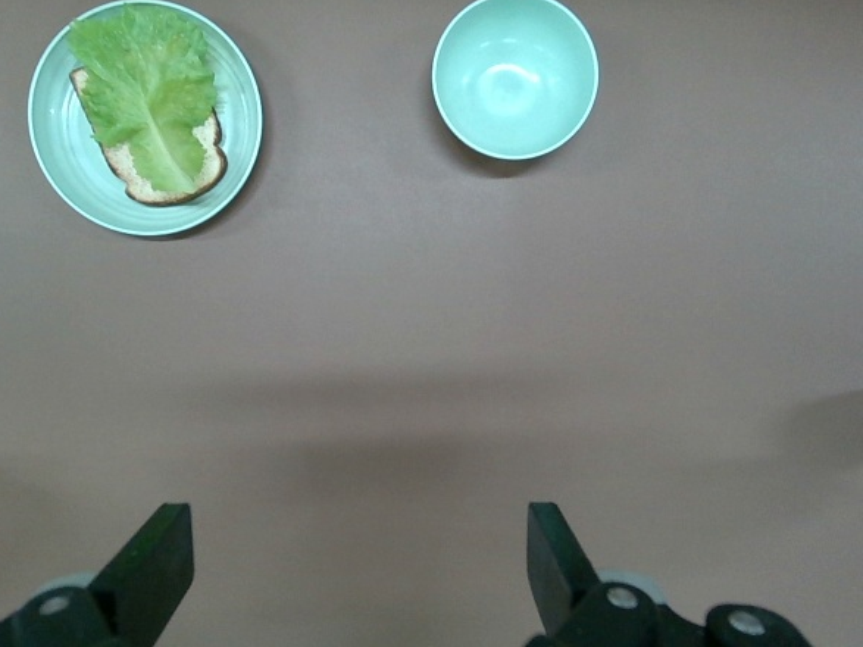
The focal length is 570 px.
How far is the green bowl seen at column 515, row 66 displaced sideways from the gripper fingers in m? Roughly is fine. right 0.11
What vertical correction in the tool frame aligns the tool tip with the green bowl seen at column 515, row 66 in m? Roughly is fine. up 0.24
